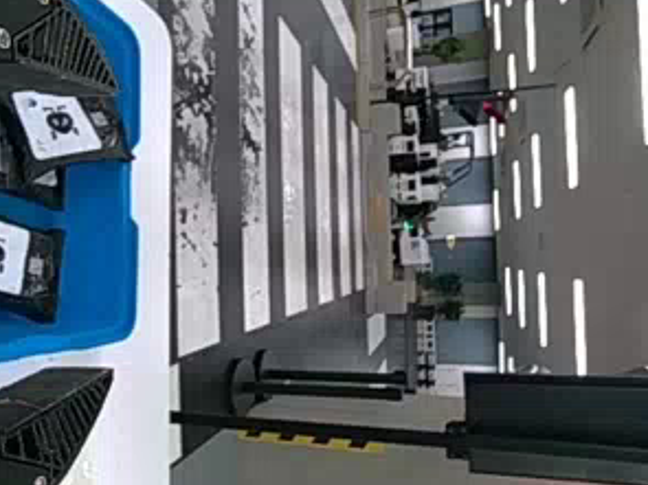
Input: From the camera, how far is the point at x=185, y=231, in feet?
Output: 7.0 ft
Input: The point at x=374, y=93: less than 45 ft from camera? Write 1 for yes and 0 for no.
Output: 1
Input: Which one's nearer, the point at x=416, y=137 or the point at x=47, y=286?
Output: the point at x=47, y=286
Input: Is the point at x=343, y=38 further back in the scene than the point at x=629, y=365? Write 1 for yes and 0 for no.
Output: 1
